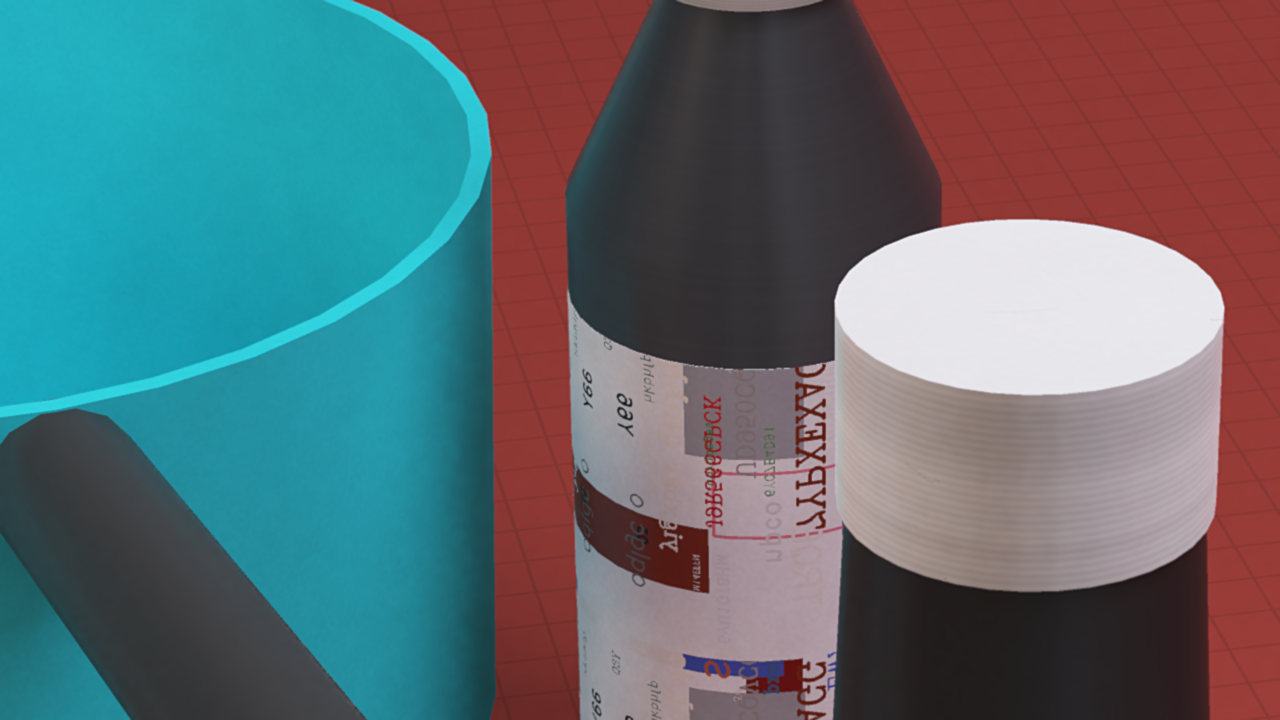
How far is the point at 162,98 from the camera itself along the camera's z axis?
2.623ft

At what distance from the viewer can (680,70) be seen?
65.8cm

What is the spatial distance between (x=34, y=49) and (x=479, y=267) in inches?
4.88

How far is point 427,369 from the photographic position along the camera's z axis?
27.40 inches

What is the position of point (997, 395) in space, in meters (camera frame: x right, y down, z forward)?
(0.027, 0.003, 0.358)

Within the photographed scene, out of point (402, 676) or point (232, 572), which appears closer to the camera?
point (232, 572)

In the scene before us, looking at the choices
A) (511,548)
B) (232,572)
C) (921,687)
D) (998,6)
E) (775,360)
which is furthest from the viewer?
(998,6)

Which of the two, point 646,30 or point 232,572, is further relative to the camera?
point 646,30

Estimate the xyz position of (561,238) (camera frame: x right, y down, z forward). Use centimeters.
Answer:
(-1.5, -2.3, 91.0)

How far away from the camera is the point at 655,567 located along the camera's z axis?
0.683 metres

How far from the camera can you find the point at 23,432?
25.44 inches

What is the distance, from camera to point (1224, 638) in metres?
0.774

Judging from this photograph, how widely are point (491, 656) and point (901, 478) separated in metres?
0.393

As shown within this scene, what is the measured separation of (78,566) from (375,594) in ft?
0.336

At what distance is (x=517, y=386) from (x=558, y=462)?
0.030m

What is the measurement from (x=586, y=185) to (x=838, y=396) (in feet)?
0.991

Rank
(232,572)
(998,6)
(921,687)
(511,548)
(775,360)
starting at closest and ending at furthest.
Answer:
(921,687), (232,572), (775,360), (511,548), (998,6)

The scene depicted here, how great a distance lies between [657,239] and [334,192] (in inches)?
5.42

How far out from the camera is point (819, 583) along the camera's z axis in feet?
2.233

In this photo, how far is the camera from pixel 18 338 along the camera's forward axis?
82.4 cm

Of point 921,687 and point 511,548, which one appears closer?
point 921,687

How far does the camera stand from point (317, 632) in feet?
2.267

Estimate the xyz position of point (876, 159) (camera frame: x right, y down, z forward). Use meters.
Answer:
(0.033, -0.028, 0.663)
